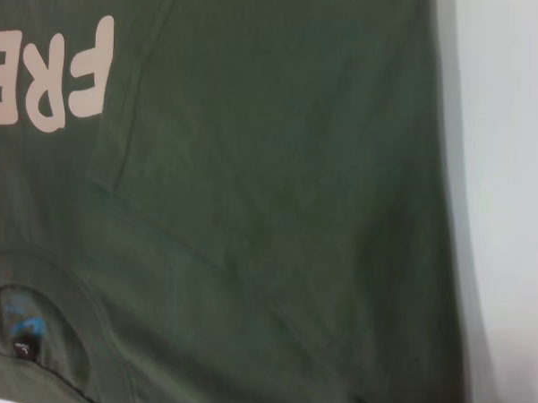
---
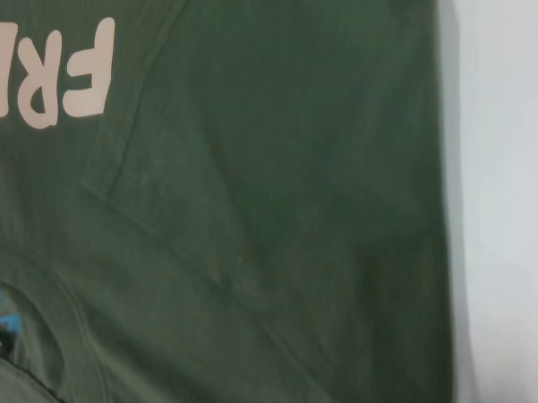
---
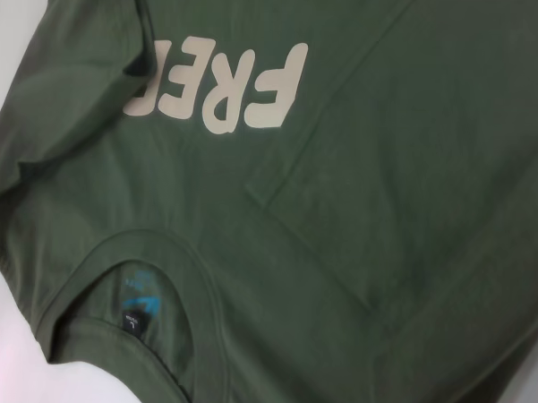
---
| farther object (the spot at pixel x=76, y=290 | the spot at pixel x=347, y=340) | spot at pixel x=76, y=290 |
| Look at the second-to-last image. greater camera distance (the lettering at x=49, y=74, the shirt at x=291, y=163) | lettering |
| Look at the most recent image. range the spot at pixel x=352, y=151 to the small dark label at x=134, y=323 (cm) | 17.4 |
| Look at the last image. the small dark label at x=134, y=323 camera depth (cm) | 33.3 |
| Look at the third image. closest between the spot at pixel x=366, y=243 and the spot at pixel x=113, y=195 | spot at pixel x=366, y=243 |
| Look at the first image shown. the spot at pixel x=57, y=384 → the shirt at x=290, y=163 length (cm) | 19.0 |
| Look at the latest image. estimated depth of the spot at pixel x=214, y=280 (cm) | 29.8 |
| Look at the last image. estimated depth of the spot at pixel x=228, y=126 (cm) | 31.6 |
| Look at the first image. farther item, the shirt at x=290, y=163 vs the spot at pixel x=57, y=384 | spot at pixel x=57, y=384 |
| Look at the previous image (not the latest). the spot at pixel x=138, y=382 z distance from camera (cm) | 25.9 |
